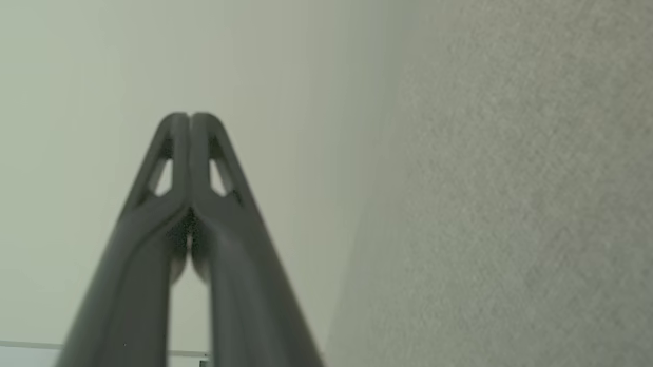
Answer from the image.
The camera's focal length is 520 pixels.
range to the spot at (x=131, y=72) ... 710 mm
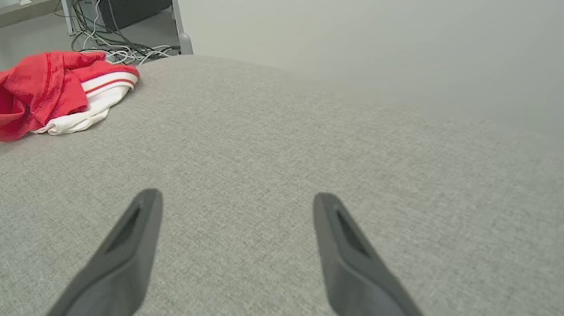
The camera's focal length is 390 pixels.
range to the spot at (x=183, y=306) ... 186 mm
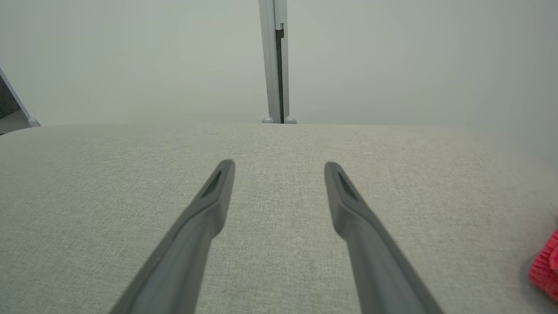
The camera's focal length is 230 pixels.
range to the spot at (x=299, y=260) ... 188 mm
